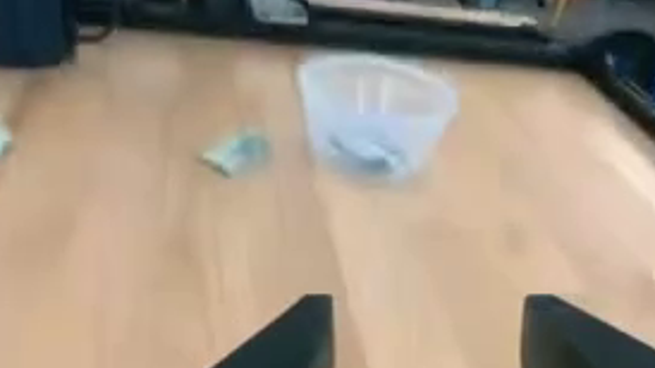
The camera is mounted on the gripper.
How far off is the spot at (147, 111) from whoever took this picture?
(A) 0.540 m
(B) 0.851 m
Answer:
A
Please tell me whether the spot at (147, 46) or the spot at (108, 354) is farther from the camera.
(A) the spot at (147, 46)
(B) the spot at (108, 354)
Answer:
A
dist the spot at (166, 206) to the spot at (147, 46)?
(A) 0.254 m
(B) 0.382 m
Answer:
A
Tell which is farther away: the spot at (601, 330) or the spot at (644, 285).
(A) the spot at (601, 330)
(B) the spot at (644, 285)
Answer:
B
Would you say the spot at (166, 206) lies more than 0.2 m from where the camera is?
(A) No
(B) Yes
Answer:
B
